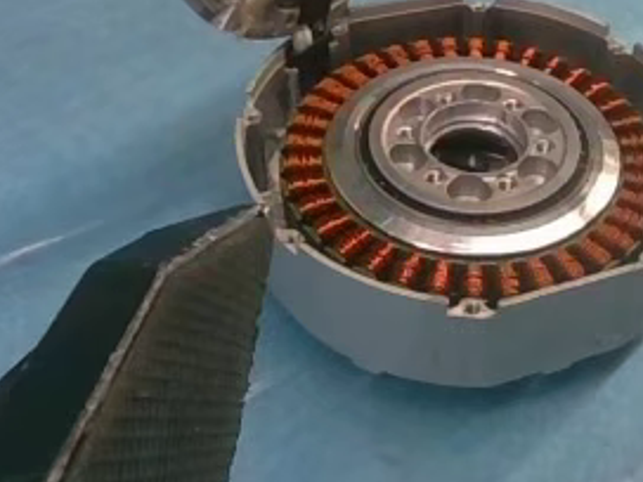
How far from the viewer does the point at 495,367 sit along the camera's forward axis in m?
0.166

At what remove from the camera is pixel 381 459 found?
0.175 meters

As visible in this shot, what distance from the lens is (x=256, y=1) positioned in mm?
182

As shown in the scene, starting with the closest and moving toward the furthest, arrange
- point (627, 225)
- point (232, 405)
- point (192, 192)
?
point (232, 405)
point (627, 225)
point (192, 192)

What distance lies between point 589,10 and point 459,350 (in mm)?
150

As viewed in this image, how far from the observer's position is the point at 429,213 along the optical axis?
17.4cm

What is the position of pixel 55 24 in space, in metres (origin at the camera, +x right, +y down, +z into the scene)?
(-0.073, -0.061, 0.269)

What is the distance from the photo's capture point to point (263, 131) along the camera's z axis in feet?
0.626

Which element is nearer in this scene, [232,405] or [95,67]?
[232,405]

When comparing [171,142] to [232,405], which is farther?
[171,142]

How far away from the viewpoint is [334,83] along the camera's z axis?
0.200 metres

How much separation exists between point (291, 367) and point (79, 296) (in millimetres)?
109

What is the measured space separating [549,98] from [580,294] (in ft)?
0.176

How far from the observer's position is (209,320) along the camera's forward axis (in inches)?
3.53

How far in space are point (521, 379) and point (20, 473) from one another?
0.434 ft

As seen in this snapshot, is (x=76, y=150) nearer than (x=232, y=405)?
No

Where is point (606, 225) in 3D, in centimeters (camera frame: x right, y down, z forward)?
(5.4, -0.3, 17.1)

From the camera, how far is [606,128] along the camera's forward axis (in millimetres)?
187

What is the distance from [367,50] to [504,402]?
85mm

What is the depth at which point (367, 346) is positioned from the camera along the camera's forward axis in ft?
0.550

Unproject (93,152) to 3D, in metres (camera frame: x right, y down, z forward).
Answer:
(-0.053, -0.022, 0.232)

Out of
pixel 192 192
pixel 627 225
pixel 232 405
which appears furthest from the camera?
pixel 192 192
